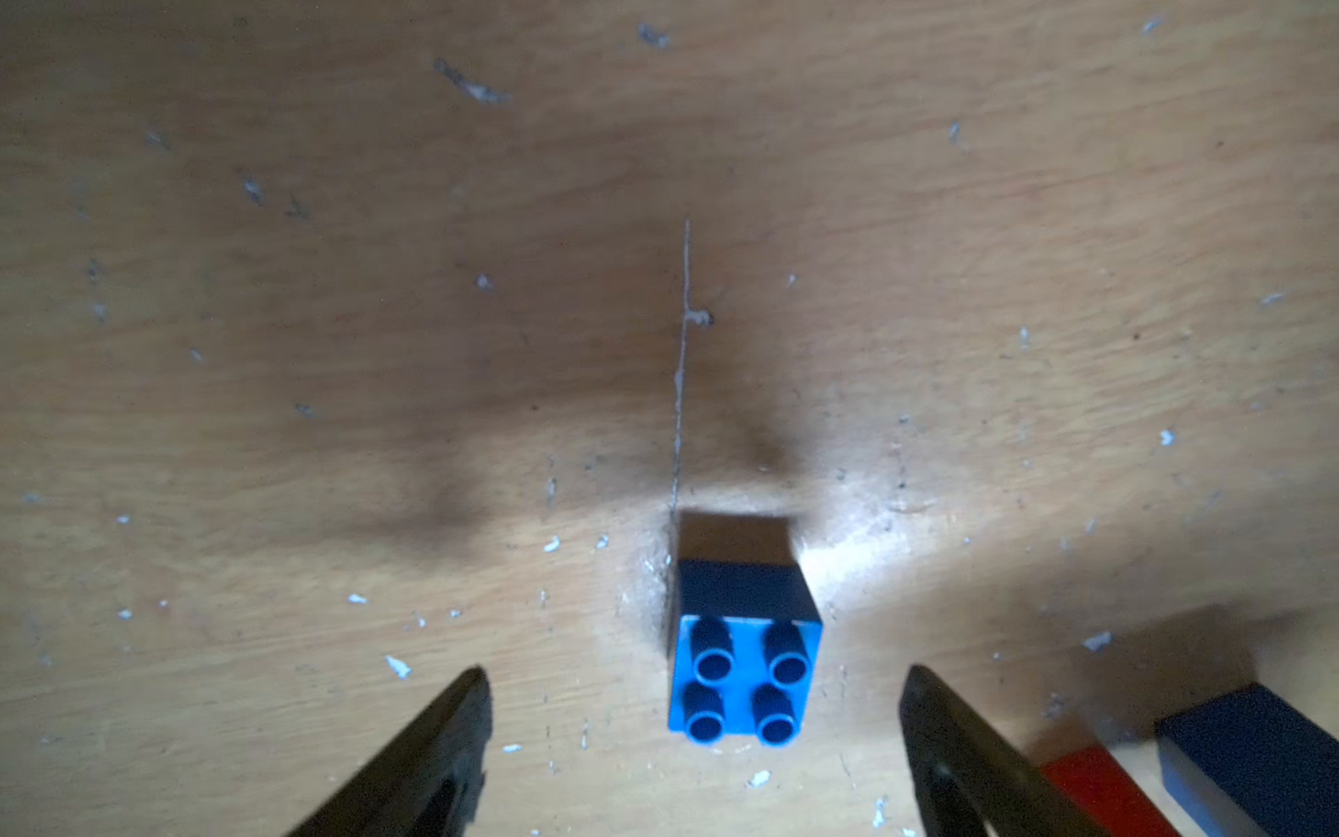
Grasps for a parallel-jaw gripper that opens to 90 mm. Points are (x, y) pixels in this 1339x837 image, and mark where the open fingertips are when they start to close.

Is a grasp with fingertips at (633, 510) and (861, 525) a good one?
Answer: No

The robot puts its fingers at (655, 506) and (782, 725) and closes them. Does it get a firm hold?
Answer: Yes

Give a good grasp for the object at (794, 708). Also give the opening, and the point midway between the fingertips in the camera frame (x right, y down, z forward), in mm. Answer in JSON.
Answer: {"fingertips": [[624, 626], [834, 633]], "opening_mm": 52, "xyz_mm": [13, 49, 116]}

